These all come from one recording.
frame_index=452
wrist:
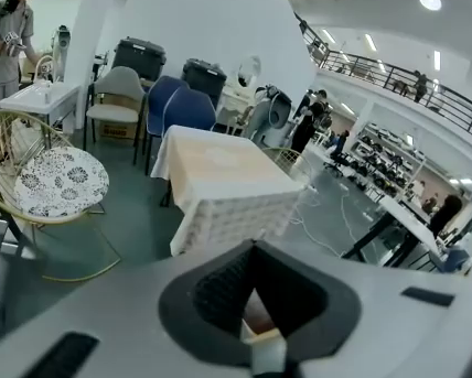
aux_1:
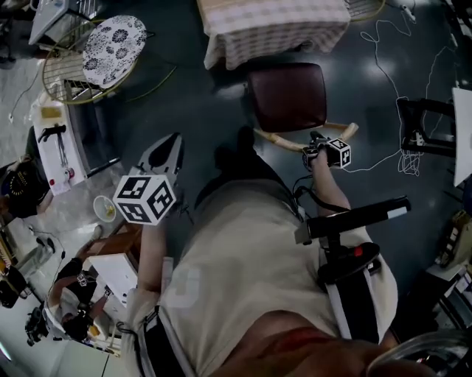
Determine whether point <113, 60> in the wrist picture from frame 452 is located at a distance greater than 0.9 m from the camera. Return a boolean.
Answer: true
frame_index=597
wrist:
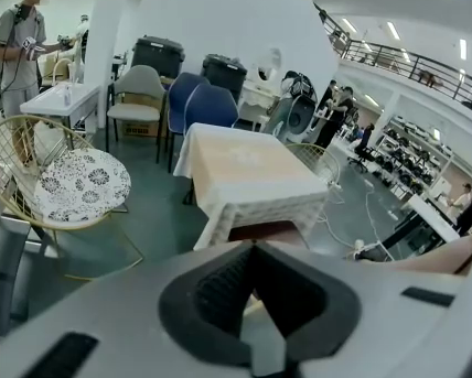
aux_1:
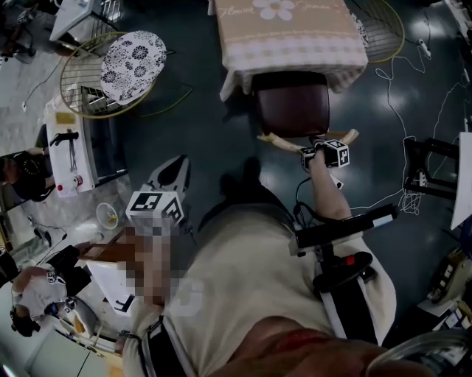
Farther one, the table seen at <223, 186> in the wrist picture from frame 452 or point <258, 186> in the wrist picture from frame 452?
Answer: point <258, 186> in the wrist picture from frame 452
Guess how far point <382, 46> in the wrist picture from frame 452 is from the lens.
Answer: 2.65 m
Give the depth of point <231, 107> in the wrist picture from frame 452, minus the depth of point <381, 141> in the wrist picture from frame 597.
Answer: -0.87 m
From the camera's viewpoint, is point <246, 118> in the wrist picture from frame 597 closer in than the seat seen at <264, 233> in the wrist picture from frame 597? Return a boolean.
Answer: false
